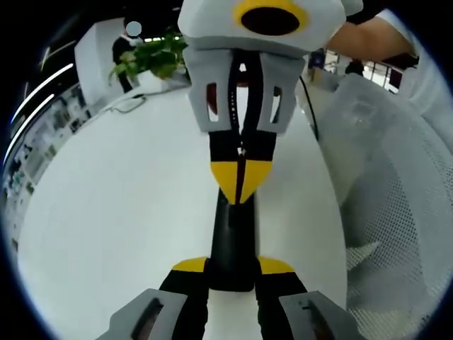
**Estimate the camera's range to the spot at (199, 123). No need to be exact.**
I'd say 9 centimeters.

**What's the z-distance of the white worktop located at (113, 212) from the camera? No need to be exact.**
Looks like 15 centimeters.

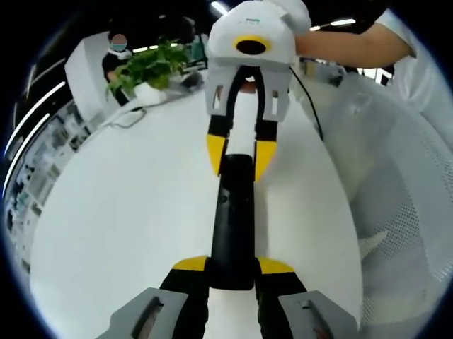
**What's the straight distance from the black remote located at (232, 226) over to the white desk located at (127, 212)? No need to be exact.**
Close to 19 centimeters.

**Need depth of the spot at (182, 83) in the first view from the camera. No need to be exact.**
About 51 centimeters.

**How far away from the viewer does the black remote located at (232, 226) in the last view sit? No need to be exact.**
Its depth is about 13 centimeters.

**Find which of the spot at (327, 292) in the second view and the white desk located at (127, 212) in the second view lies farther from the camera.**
The white desk located at (127, 212) in the second view, it's more distant.

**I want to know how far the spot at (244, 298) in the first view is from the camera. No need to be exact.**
Its depth is about 10 centimeters.

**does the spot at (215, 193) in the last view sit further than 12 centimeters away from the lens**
yes

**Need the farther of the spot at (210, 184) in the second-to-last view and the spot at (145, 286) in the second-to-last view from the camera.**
The spot at (210, 184) in the second-to-last view is more distant.

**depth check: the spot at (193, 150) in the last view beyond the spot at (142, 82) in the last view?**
no

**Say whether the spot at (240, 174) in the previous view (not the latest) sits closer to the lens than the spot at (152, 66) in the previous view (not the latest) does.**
yes

